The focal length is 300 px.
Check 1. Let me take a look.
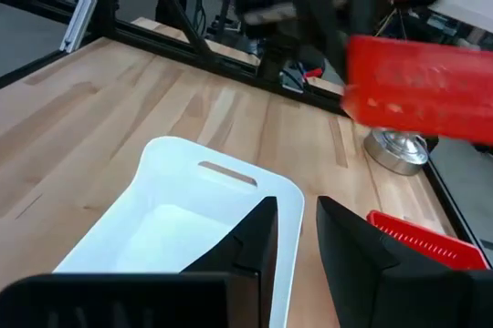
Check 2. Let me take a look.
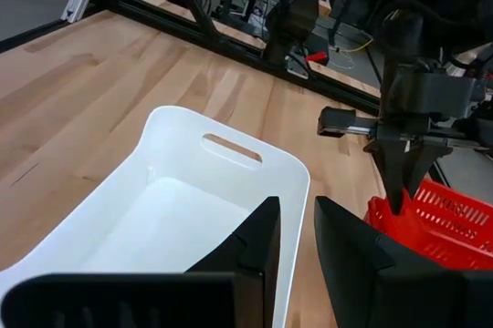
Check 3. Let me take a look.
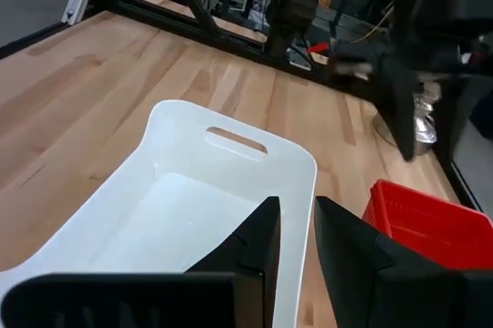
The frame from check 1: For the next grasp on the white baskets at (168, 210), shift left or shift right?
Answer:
Left
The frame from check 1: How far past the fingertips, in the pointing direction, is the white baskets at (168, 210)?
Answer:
Approximately 161 millimeters
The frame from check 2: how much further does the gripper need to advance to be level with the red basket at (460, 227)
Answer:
Approximately 215 millimeters
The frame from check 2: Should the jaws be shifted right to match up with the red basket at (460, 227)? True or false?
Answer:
True
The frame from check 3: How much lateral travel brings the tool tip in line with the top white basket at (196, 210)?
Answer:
Left 86 millimeters
